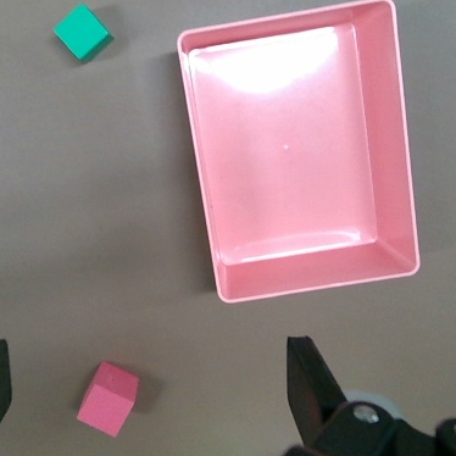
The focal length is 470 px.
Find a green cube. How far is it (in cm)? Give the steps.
Pixel: (82, 34)
Opposite edges: (67, 16), (99, 51)
Span in pixels = sqrt((99 - 67)^2 + (51 - 16)^2) = 47 px
Actual span ≈ 5.5 cm
Depth = focal length * actual span / span in pixels = 470 * 5.5 / 47 = 55.0 cm
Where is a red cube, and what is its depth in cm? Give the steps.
Pixel: (109, 400)
Opposite edges: (87, 387), (131, 409)
Span in pixels = sqrt((131 - 87)^2 + (409 - 387)^2) = 49 px
Actual span ≈ 6.7 cm
Depth = focal length * actual span / span in pixels = 470 * 6.7 / 49 = 64.3 cm
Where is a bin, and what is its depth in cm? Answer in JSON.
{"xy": [402, 134], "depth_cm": 54.1}
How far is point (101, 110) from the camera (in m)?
0.63
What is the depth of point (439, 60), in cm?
61.0
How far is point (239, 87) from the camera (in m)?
0.62
